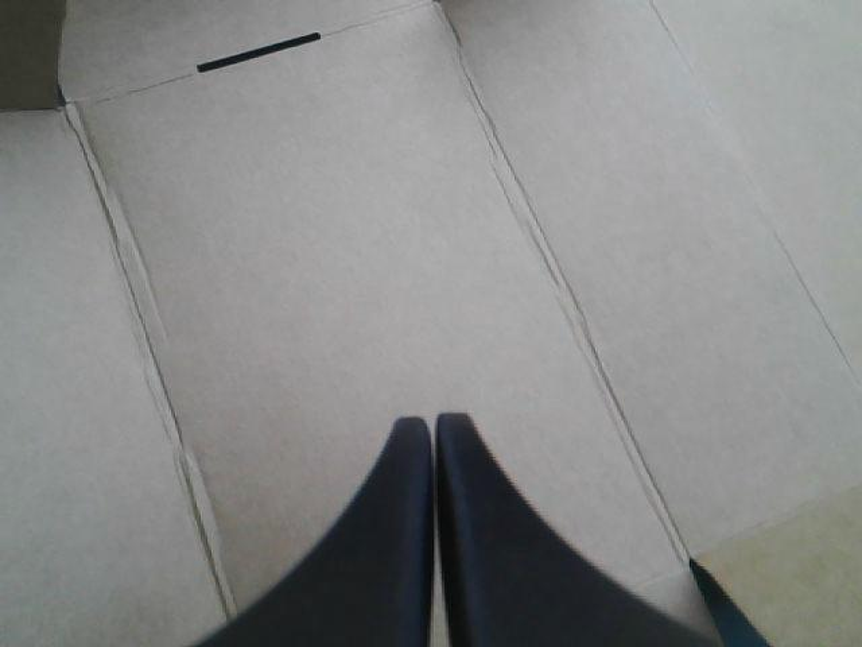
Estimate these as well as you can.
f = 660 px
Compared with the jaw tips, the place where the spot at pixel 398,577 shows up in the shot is lower.
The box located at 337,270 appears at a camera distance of 29.4 cm.
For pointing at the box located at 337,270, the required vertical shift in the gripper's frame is down.
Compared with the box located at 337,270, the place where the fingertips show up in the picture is lower.
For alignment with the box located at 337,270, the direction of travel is left.
